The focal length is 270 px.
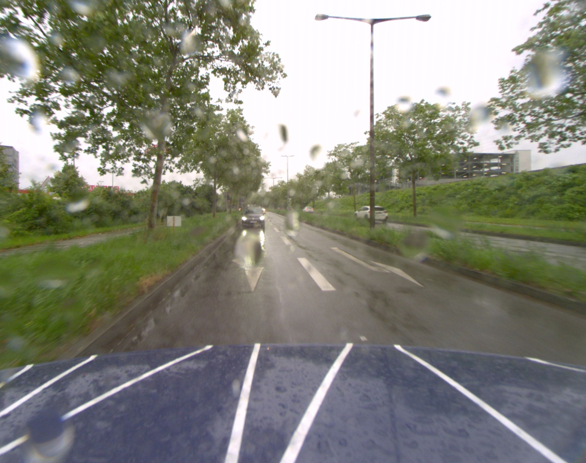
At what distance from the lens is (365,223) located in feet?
52.4

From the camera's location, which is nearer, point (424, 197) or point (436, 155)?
point (436, 155)

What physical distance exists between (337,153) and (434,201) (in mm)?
17678

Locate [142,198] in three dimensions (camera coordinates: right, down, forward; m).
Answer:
(-14.45, -3.07, 24.23)

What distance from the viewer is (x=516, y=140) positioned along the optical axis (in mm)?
15701

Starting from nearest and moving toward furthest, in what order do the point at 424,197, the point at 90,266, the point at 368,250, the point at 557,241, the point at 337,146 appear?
1. the point at 90,266
2. the point at 368,250
3. the point at 557,241
4. the point at 337,146
5. the point at 424,197

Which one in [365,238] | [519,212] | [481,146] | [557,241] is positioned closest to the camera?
[365,238]

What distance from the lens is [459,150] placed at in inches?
981

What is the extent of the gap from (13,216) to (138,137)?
11.0 m

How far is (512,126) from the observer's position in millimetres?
16087

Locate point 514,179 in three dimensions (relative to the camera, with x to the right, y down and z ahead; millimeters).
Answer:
(26692, -6531, 36901)

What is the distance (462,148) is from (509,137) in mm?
9226

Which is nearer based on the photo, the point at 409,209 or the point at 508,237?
the point at 508,237

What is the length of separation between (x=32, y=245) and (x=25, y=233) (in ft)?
5.64

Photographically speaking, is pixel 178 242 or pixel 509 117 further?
pixel 509 117

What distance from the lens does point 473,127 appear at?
22.8m

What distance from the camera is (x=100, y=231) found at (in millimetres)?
15720

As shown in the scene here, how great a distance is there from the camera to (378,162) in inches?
979

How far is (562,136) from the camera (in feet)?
46.9

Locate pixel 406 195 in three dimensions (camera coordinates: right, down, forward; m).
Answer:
(22.45, -7.49, 58.44)

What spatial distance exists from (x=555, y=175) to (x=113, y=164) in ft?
139

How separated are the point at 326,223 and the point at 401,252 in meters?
9.80

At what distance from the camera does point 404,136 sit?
25485 millimetres
